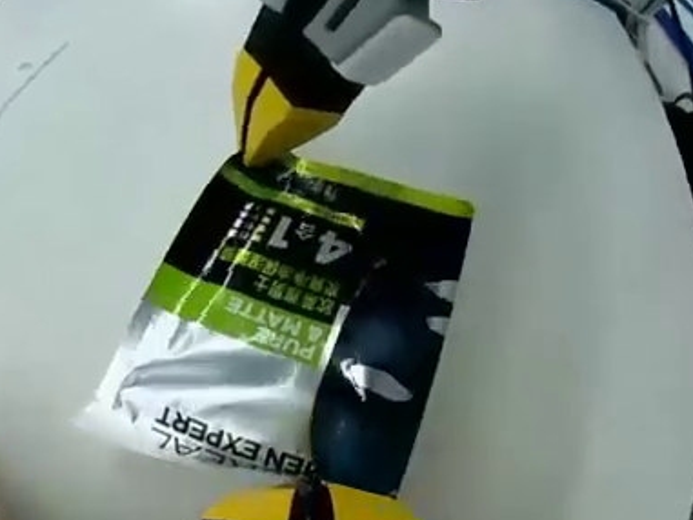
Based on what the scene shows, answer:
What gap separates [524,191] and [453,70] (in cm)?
10.4

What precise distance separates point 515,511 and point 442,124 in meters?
0.20

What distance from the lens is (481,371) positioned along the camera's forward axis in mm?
144

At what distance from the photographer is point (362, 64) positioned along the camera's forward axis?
4.04 inches

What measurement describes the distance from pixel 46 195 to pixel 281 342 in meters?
0.17

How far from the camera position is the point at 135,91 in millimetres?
208

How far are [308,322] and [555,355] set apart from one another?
110 mm

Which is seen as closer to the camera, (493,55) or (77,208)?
(77,208)

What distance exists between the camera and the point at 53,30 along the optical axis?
10.62 inches

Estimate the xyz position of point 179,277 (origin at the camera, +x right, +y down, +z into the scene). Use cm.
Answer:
(-6.6, 0.6, 14.2)

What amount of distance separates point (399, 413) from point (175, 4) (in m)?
0.37

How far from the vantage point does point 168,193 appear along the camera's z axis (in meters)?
0.17

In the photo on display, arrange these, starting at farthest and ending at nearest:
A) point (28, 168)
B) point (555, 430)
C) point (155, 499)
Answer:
point (28, 168)
point (555, 430)
point (155, 499)

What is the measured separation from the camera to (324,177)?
0.17m

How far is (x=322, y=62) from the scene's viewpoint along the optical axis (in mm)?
114

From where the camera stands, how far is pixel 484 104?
217 mm

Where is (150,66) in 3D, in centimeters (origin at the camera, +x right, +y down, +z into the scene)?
(-13.3, -14.3, 22.1)

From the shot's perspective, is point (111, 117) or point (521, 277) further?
point (111, 117)

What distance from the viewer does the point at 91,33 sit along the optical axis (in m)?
0.25

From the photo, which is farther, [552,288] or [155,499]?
[552,288]

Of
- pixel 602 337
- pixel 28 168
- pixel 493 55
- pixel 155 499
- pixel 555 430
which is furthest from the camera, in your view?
pixel 493 55

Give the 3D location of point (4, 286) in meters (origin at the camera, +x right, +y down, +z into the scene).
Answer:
(-0.182, 0.007, 0.144)
